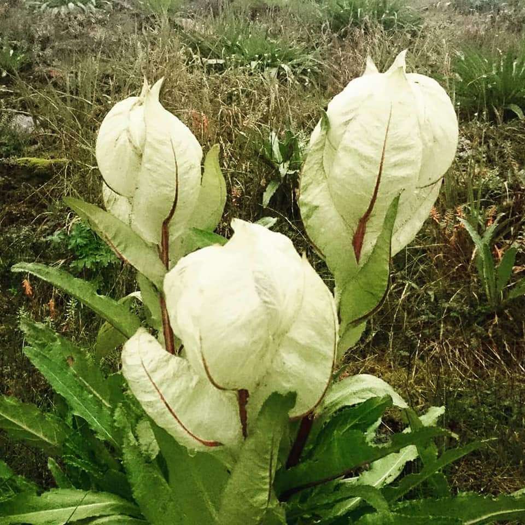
Can you tell how far the long pointed leaf @ [85, 295] is from the camera? A rough figure will do.
Answer: 65 cm.
i need the depth for the white flower bud @ [377, 161]
A rough figure will do.
Answer: 51 cm.
Estimate the camera's range to the green leaf @ [345, 458]. A rough figure will do.
Answer: 54 cm.
Find the depth of the point at [320, 176]. A rough figure will do.
Answer: 54 cm.
